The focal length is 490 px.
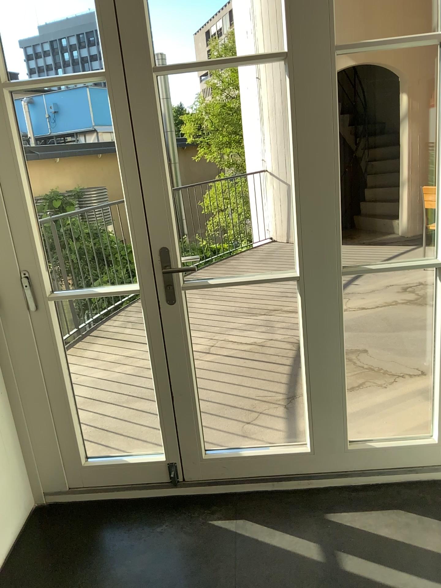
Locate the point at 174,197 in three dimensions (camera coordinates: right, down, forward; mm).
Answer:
(-177, -359, 1854)

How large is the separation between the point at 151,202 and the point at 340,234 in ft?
2.40

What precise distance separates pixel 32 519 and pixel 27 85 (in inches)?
69.1

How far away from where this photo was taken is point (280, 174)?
1.80 metres

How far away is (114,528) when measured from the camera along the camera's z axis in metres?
2.02

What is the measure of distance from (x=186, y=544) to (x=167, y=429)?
45 centimetres

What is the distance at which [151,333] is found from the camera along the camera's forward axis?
1.97 metres

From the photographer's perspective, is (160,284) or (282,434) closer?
(160,284)

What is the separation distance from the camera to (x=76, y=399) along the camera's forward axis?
2168mm

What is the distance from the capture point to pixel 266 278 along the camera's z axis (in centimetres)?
189

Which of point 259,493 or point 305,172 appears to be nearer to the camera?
point 305,172

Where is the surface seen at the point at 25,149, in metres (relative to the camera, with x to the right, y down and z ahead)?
(-0.99, -0.73, 2.48)

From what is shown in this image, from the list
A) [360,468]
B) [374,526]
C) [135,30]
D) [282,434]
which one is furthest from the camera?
[282,434]

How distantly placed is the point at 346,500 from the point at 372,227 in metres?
2.80

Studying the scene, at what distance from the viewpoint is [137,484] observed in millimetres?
2182

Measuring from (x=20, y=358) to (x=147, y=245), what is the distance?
2.36ft

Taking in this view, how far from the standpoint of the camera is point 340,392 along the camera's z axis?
6.65 feet

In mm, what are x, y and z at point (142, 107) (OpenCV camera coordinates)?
(-277, -647, 1718)

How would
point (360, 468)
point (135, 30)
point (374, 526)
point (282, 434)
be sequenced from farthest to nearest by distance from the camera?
point (282, 434) > point (360, 468) > point (374, 526) > point (135, 30)

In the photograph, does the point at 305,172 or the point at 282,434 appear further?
the point at 282,434

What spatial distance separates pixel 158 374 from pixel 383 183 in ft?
9.95

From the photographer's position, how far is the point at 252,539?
1882 mm

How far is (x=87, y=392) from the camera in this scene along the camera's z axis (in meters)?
2.77
